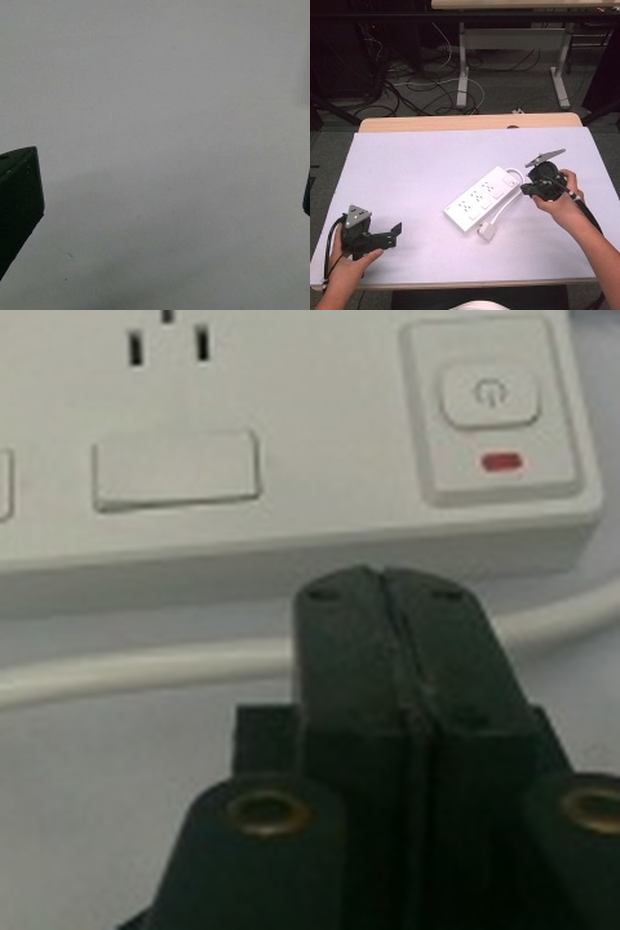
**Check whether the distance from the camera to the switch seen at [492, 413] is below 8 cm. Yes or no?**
no

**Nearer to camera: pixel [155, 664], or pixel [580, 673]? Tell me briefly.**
I'd say pixel [155, 664].

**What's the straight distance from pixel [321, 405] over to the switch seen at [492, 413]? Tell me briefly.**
3.1 cm

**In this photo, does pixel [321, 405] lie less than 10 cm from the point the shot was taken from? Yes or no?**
no

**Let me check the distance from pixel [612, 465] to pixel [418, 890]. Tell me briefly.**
Around 14.9 cm, point to point.

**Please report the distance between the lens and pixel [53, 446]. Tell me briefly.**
Maybe 18.3 cm.

